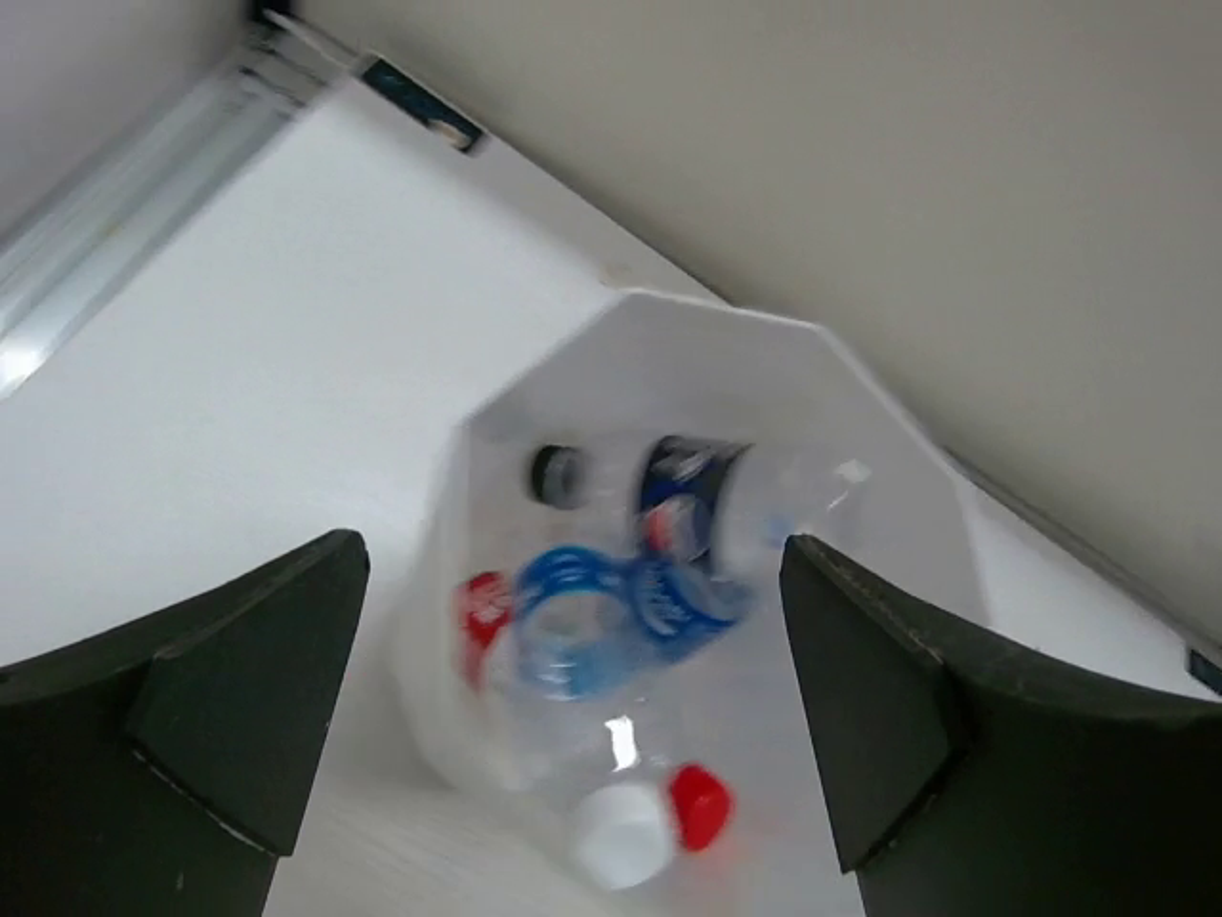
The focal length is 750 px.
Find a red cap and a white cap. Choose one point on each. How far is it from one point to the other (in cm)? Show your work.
Red cap: at (703, 805), depth: about 31.2 cm
White cap: at (615, 841), depth: about 22.5 cm
Difference across the image: about 4.8 cm
Depth difference = 31.2 - 22.5 = 8.7 cm
Distance = sqrt(difference across the image^2 + depth difference^2) = sqrt(4.8^2 + 8.7^2) = 9.9 cm
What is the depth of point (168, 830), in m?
0.085
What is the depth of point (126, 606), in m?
0.418
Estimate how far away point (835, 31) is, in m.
0.466
